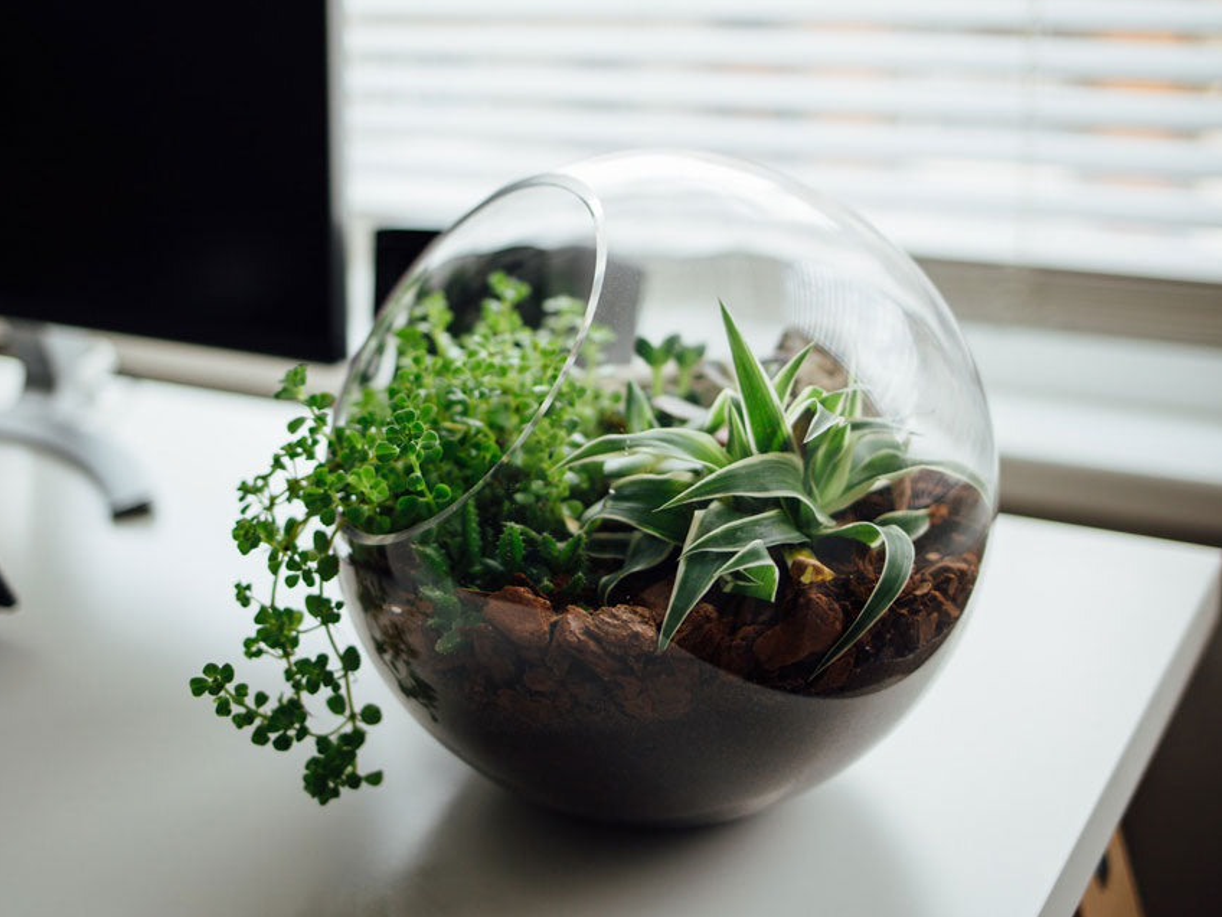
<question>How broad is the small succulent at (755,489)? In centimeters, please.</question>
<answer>13.6 centimeters</answer>
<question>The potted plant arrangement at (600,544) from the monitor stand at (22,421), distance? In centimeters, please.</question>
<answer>57.4 centimeters</answer>
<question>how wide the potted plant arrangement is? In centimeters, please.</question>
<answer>24.6 centimeters</answer>
